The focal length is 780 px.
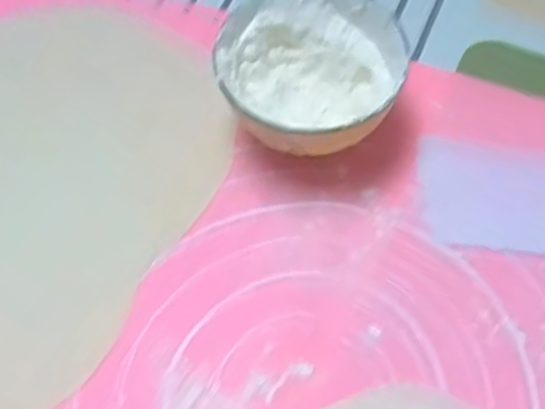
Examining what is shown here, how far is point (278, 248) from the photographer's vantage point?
479 millimetres

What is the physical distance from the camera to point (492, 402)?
0.42 m

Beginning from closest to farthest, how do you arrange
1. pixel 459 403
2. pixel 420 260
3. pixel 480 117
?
pixel 459 403 → pixel 420 260 → pixel 480 117

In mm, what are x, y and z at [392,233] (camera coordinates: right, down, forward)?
(74, 18, 478)

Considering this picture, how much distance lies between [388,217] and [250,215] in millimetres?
87

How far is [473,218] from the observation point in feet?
1.56

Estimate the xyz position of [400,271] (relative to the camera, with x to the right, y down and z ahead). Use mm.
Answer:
(76, 40, 463)

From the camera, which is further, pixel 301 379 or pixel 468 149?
pixel 468 149

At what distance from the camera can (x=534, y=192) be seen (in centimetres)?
48.4

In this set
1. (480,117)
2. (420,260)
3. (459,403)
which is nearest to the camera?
(459,403)

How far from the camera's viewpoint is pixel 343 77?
0.51 meters

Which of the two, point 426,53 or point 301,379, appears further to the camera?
point 426,53

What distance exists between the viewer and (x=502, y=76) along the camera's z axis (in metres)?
0.55

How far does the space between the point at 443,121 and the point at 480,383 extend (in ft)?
0.59

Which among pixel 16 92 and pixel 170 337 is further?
pixel 16 92

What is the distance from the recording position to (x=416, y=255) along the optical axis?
1.535ft

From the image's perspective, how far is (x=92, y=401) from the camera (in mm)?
437

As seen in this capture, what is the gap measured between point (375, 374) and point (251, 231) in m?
0.12

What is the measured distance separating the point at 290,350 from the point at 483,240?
136 millimetres

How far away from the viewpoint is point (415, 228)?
47.7 centimetres

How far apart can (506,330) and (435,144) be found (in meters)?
0.13

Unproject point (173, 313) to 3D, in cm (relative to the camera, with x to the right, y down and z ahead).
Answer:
(-5.8, 6.4, 46.1)

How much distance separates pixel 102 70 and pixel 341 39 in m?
0.17
